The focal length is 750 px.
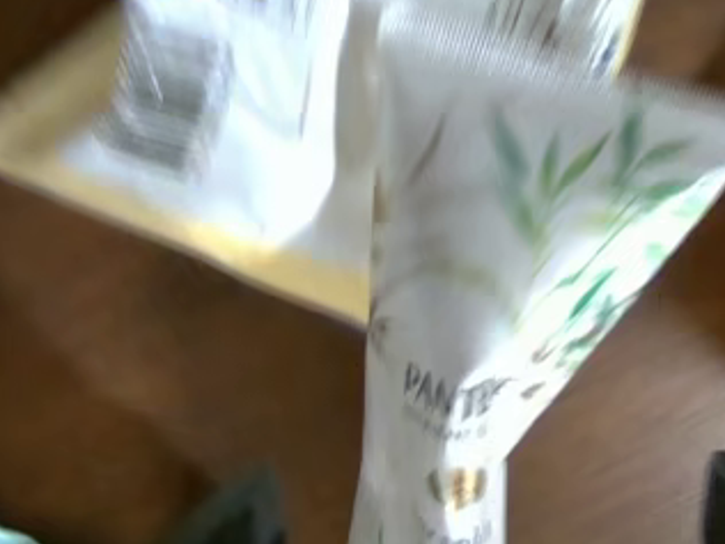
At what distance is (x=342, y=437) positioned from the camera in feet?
0.662

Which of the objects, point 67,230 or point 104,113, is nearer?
point 104,113

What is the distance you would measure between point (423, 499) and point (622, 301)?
0.179 ft

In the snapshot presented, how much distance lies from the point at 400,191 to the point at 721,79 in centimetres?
11.1

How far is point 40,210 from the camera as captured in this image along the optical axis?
188mm

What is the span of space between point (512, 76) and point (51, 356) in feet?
0.420

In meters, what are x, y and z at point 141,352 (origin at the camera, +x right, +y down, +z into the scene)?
(-0.052, 0.019, 0.195)

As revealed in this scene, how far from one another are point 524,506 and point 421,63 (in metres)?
0.128

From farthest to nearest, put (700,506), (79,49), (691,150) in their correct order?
1. (700,506)
2. (79,49)
3. (691,150)

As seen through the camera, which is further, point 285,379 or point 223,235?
point 285,379

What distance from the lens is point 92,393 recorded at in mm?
196

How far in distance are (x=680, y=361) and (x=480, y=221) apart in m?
0.104

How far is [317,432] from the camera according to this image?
20.1 cm

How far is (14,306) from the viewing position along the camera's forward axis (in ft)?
0.628

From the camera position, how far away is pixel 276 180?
152 mm

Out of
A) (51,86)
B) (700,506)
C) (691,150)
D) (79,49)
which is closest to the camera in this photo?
(691,150)

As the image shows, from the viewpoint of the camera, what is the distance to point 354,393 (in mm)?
200

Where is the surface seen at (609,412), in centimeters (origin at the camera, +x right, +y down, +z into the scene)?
(7.0, 4.0, 20.6)

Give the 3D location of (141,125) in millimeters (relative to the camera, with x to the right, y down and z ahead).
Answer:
(-39, -27, 142)

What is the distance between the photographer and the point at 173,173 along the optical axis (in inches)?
5.84

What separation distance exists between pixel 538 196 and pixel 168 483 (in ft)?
0.403

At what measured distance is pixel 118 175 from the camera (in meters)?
0.149
